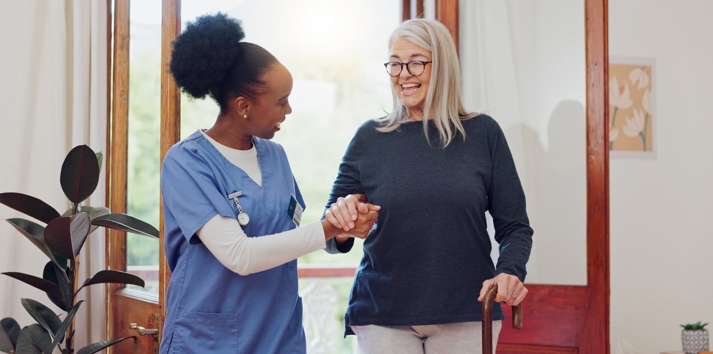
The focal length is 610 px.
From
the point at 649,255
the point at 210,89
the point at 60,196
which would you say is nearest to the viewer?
the point at 210,89

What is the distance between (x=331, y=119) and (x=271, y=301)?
645 cm

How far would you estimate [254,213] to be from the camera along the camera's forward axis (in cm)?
148

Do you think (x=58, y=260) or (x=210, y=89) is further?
(x=58, y=260)

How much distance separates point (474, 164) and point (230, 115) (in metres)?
0.67

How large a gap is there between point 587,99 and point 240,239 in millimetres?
1637

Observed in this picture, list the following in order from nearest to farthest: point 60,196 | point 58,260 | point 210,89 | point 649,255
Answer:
1. point 210,89
2. point 58,260
3. point 60,196
4. point 649,255

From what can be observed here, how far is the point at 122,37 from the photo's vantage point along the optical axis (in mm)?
2727

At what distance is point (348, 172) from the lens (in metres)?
1.79

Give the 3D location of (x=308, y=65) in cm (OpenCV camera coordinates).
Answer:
(-60, -139, 759)

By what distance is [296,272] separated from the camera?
5.17 feet

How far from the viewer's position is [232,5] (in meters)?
3.56

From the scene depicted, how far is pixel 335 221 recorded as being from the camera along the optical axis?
59.5 inches

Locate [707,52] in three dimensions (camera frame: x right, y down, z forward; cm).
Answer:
(209, -74, 362)

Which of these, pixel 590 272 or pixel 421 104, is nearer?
pixel 421 104

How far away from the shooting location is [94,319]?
2.72 metres

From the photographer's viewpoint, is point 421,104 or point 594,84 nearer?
point 421,104

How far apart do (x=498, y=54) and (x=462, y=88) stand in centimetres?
21

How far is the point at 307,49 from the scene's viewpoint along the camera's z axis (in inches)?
281

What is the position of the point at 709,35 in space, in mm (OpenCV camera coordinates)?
(2103, -845, 3623)

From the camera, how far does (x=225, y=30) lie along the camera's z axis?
1517 millimetres

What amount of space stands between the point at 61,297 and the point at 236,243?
1.15 metres

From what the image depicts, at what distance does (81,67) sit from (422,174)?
1.82m
